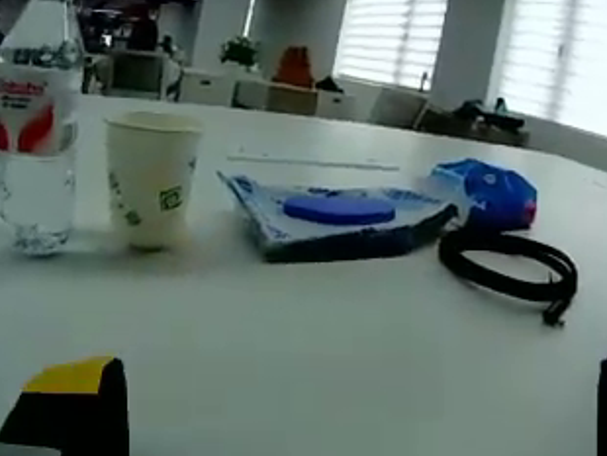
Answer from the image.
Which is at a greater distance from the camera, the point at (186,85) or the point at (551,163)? In this photo, of the point at (186,85) and the point at (551,163), the more distant one is the point at (186,85).
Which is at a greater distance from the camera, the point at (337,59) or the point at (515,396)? In this photo, of the point at (337,59) and the point at (515,396), the more distant one is the point at (337,59).
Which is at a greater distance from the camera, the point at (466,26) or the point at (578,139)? In this photo, of the point at (466,26) and the point at (578,139), the more distant one is the point at (466,26).
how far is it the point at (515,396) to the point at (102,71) The Euclidean distance from the point at (515,396) to the point at (102,71) measures 3.37 m.
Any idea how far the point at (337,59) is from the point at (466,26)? The straight-line distance between the point at (337,59) and the point at (466,26) is 2.18 m.
